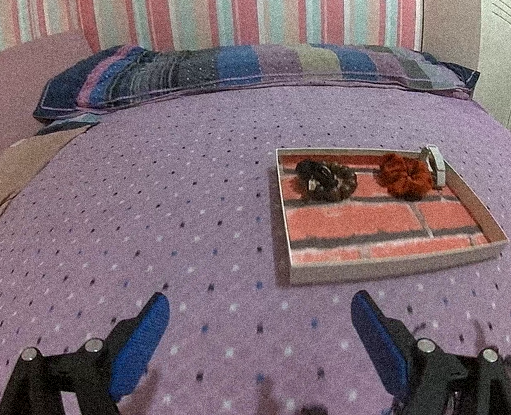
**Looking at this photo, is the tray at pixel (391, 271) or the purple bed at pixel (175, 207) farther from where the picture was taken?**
purple bed

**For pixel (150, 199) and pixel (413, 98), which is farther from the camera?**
pixel (413, 98)

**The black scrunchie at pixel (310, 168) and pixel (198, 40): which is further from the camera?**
pixel (198, 40)

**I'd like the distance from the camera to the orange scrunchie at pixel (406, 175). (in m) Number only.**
0.356

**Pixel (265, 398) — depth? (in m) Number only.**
0.170

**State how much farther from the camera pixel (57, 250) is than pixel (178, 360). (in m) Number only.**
0.118

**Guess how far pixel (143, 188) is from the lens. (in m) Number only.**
0.433

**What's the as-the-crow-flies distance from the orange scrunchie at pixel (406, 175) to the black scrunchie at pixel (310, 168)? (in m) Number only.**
0.160

